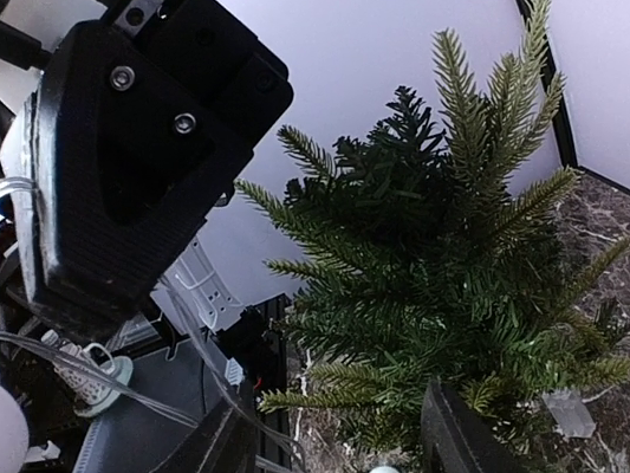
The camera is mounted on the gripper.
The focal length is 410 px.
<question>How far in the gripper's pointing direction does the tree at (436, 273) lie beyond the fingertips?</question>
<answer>about 10.6 centimeters</answer>
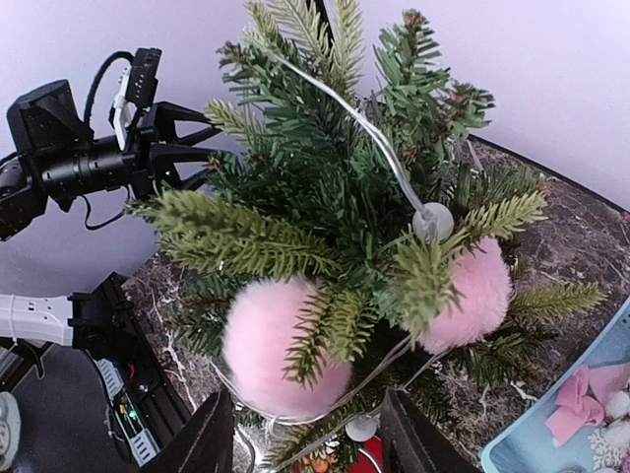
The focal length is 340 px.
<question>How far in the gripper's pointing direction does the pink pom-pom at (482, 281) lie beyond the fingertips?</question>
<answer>about 4.4 centimeters</answer>
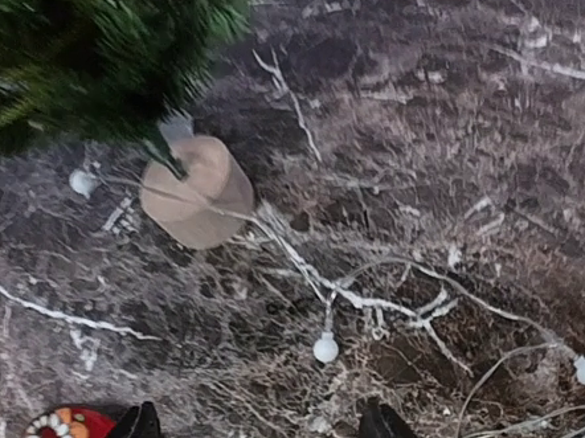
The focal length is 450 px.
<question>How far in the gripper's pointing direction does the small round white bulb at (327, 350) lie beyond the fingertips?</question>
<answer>about 14.7 centimeters</answer>
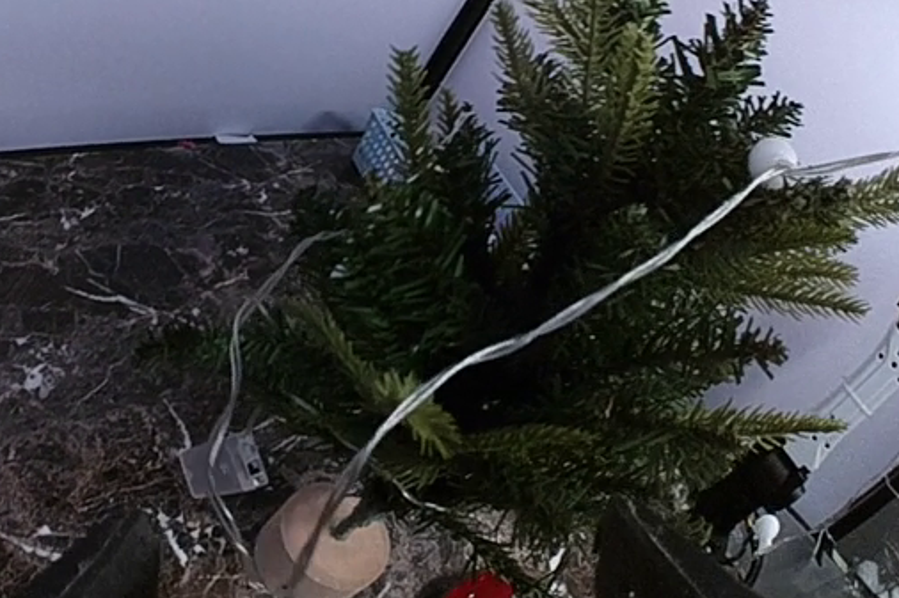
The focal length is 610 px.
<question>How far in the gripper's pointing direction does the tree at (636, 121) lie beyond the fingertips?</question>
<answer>about 11.3 centimeters</answer>
